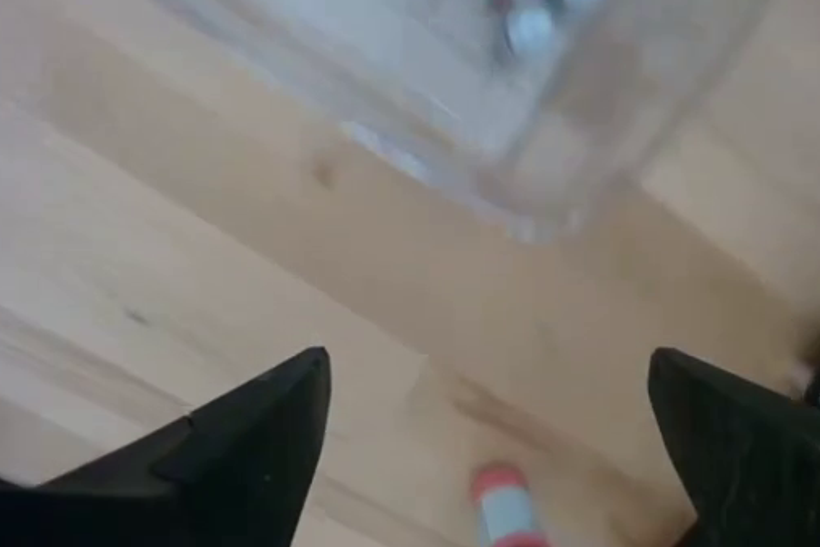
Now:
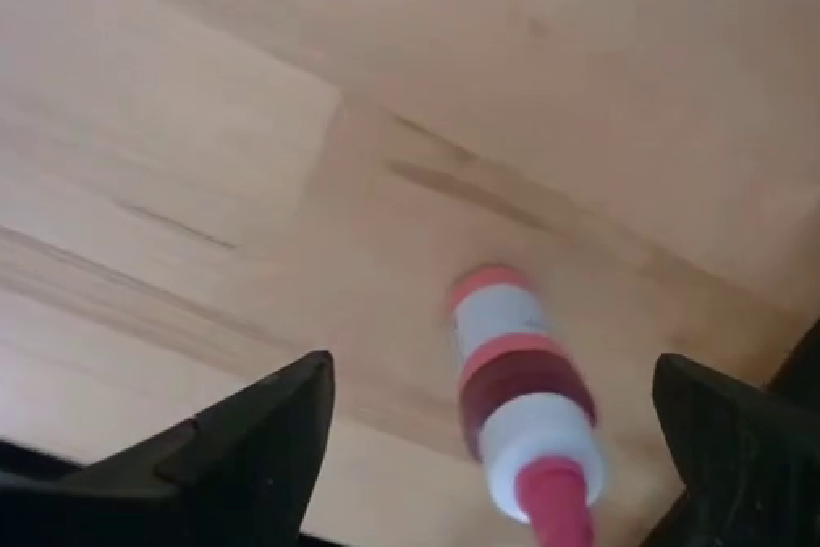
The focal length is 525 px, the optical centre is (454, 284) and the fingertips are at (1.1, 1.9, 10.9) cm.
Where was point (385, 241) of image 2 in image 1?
[440, 443]
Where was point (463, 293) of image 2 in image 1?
[485, 480]
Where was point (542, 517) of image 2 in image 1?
out of view
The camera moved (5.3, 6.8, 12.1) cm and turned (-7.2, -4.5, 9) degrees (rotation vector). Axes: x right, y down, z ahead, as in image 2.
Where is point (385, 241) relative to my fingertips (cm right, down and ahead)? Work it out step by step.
In image 1: (440, 443)
Lens distortion: small
Without the rotation = (440, 443) rotated by (7.2, 4.5, -9) degrees = (500, 371)
Parallax in y = 371 - 241 = 130 px
Pixels from centre = 371 - 284 = 87 px
Depth = (focal length * move down - pixels from centre * move ahead) / parallax = (525 * 6.8 - 87 * 12.1) / 130 = (3570 - 1052.7) / 130 = 2517.3 / 130 = 19.4 cm
Right of the camera = (x - centre x) * depth / focal length = (385 - 454) * 19.4 / 525 = -2.5 cm
Down from the camera = (y - centre y) * depth / focal length = (241 - 284) * 19.4 / 525 = -1.6 cm
Offset = (right, down, depth) - fingertips = (-2.5, -1.6, 19.4) - (1.1, 1.9, 10.9) = (-3.6, -3.5, 8.5) cm
Between the fingers? no
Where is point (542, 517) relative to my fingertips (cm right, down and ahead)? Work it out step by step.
In image 1: out of view, so can't triangulate
Estimated depth ≈ 10.4 cm
Right of the camera = (x - centre x) * depth / focal length = (542 - 454) * 10.4 / 525 = 1.7 cm
Down from the camera = (y - centre y) * depth / focal length = (517 - 284) * 10.4 / 525 = 4.6 cm
Offset = (right, down, depth) - fingertips = (1.7, 4.6, 10.4) - (1.1, 1.9, 10.9) = (0.6, 2.7, -0.5) cm
Between the fingers? no
